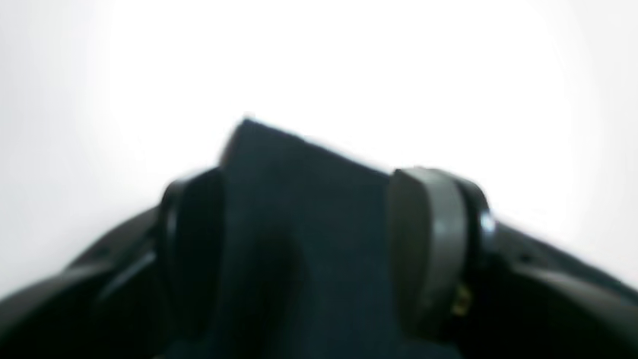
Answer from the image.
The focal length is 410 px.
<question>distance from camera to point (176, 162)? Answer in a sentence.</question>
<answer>It's roughly 6 inches from the lens.</answer>
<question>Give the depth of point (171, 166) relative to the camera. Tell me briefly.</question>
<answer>Close to 6 inches.</answer>
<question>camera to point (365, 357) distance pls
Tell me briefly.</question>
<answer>Roughly 7 inches.</answer>
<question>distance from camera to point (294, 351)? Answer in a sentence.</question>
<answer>Its depth is about 7 inches.</answer>
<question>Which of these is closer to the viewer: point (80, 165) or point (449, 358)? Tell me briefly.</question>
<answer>Looks like point (80, 165).</answer>
